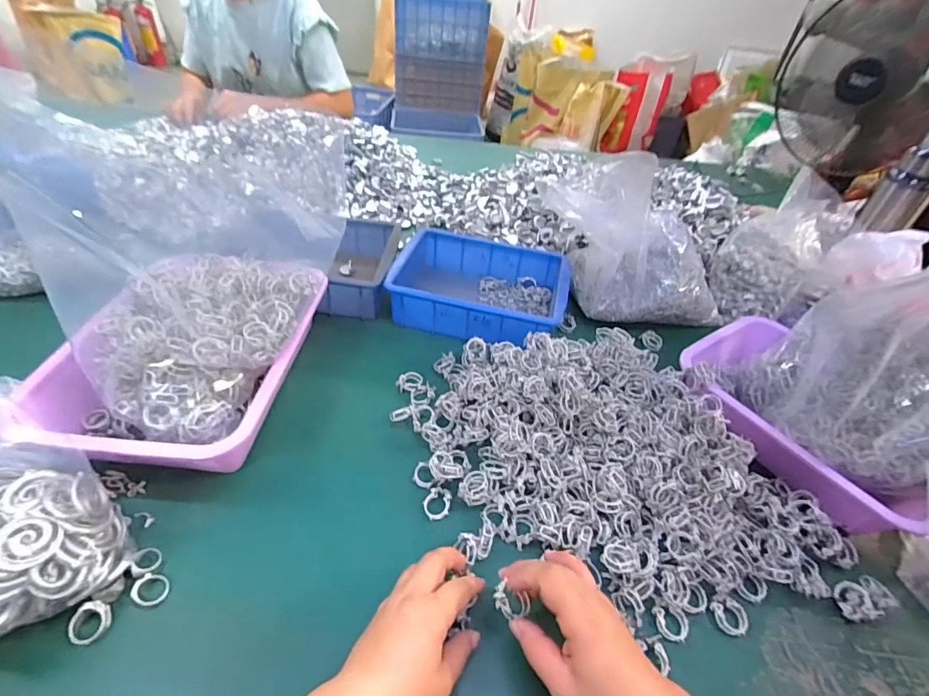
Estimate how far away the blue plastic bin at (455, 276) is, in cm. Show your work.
Endpoints: (389, 272), (566, 308)
Real size ≈ 27.3 cm
Apparent size = √((566 − 389)² + (308 − 272)²) = 181 px
Focal length ≈ 450 px
Depth = focal length × real size / apparent size = 450 × 27.3 / 181 = 67.9 cm
